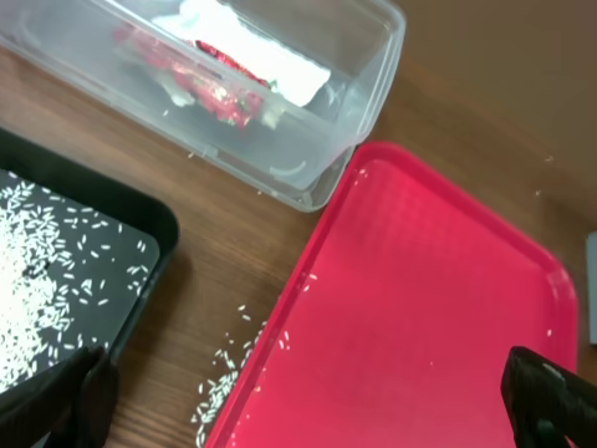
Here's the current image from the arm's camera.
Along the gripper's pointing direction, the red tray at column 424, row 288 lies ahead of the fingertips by 250 millimeters.
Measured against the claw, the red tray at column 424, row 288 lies right.
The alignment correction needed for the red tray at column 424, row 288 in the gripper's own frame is 110 millimeters to the right and 152 millimeters down.
